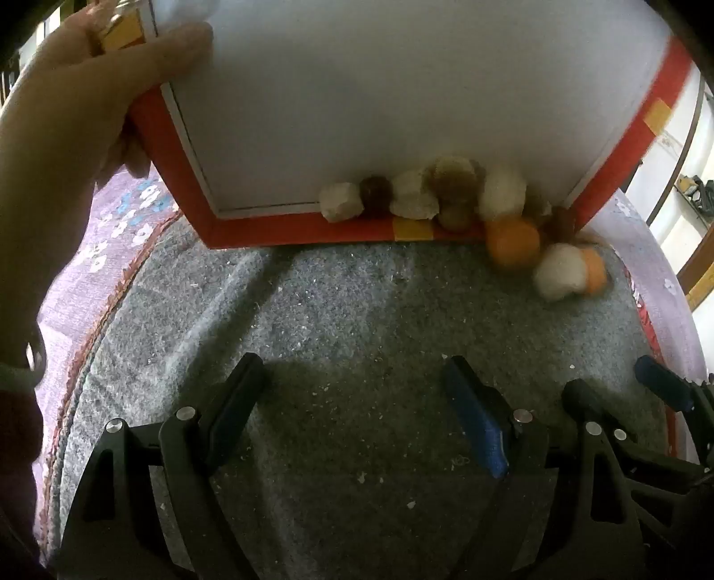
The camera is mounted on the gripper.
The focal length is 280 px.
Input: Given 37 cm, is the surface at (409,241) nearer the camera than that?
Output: Yes.
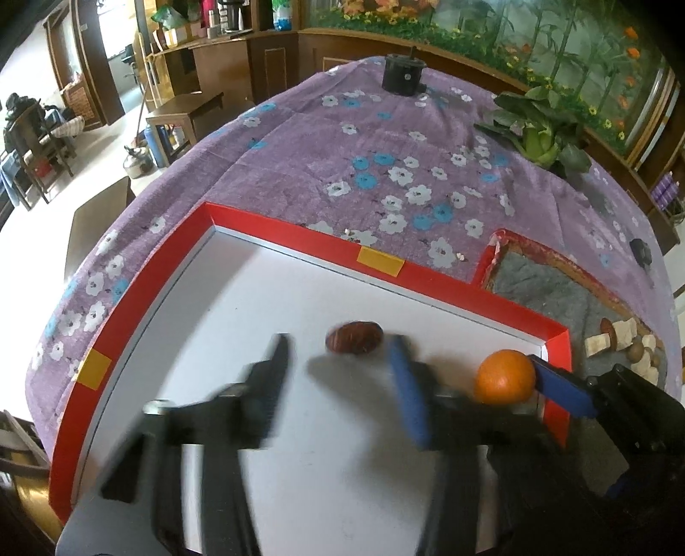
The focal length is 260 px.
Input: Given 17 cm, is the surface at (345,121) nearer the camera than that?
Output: No.
